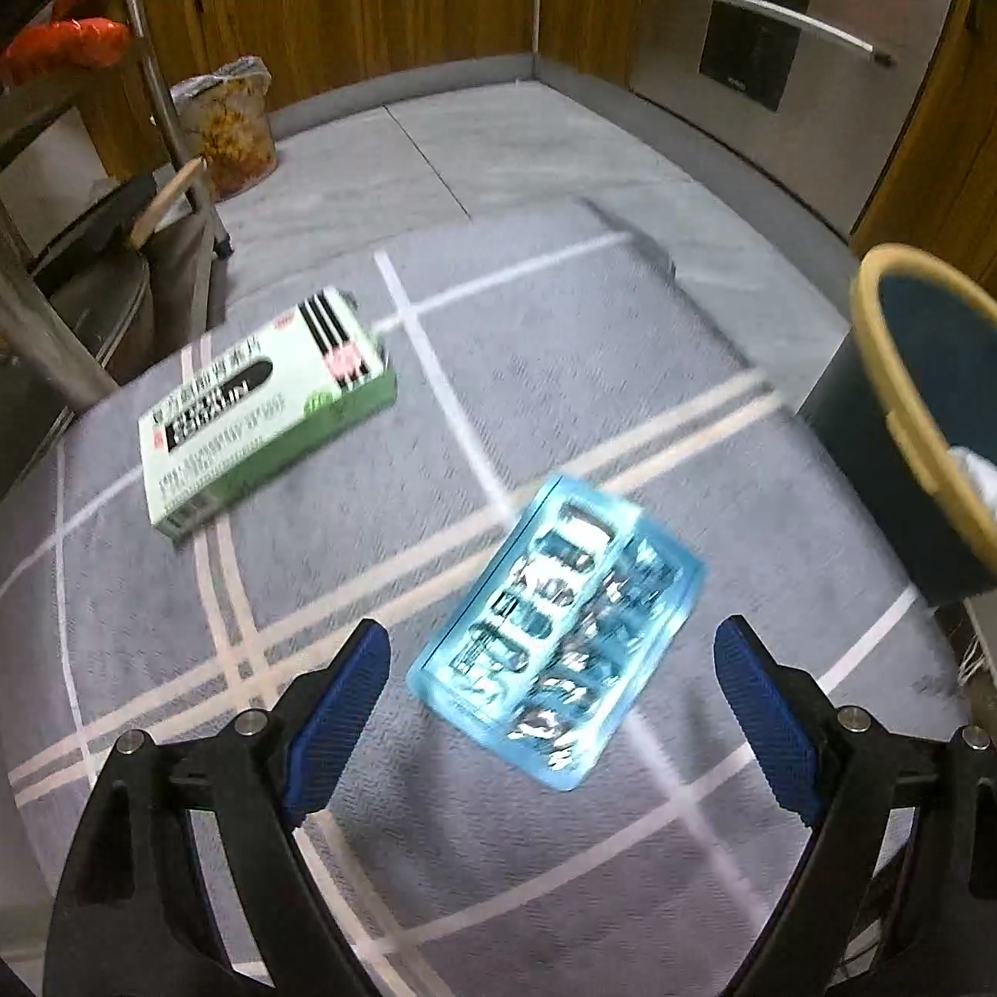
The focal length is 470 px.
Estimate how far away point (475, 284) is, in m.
0.227
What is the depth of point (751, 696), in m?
0.088
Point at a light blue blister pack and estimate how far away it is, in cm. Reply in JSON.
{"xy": [562, 637], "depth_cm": 15.1}
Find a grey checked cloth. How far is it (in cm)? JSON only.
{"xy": [478, 346], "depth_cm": 21.0}
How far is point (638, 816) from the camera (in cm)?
13.4
